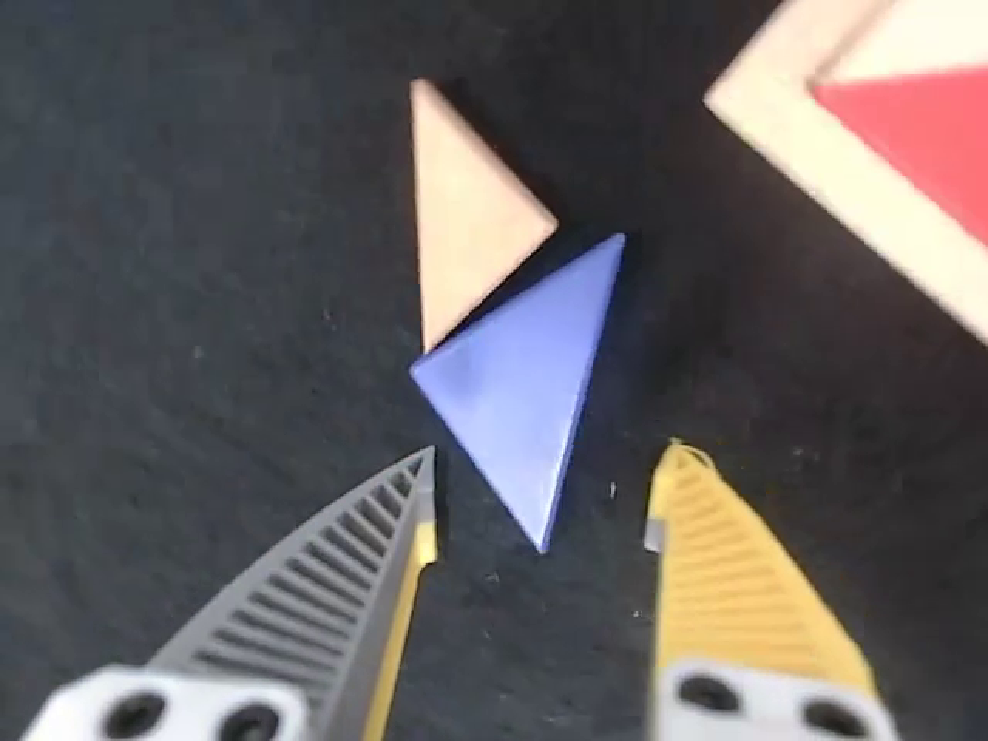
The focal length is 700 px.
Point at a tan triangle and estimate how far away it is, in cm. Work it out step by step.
Pixel: (460, 233)
Edges: (415, 215), (546, 208)
Apparent span = √((546 - 415)² + (215 - 208)²) = 131 px
Actual span ≈ 2.4 cm
Depth = focal length · actual span / apparent span = 700 · 2.4 / 131 = 12.8 cm
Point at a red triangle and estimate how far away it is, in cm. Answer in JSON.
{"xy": [927, 124], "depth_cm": 10.8}
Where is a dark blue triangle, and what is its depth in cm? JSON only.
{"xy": [525, 377], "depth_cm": 13.9}
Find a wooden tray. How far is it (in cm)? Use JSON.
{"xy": [803, 147], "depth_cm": 11.5}
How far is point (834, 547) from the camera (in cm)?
14.0
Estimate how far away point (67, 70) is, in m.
0.138
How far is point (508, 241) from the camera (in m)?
0.128
